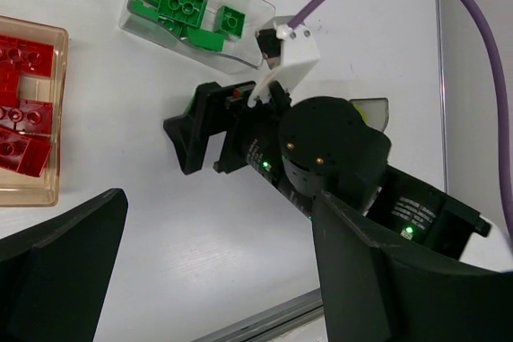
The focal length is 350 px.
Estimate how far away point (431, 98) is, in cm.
66.2
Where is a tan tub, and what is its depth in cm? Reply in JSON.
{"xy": [6, 181], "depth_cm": 35.0}
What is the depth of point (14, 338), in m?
0.078
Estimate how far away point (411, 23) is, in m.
0.624
